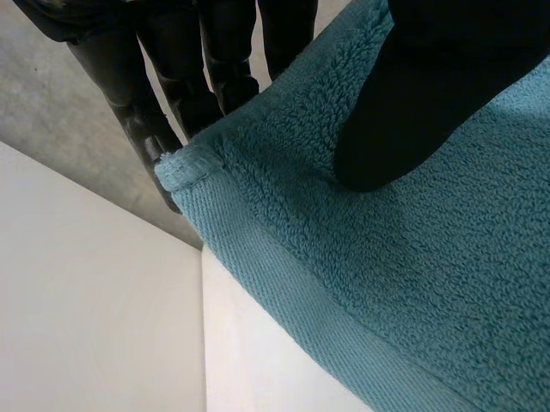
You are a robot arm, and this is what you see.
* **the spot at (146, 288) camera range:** 0.417 m.
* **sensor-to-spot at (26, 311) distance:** 0.281 m.
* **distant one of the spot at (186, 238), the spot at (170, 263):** The spot at (186, 238).
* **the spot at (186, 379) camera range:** 0.336 m.
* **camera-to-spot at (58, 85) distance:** 0.487 m.
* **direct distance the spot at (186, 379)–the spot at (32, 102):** 0.448 m.
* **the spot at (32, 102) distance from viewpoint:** 0.487 m.
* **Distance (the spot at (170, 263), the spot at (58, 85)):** 0.306 m.
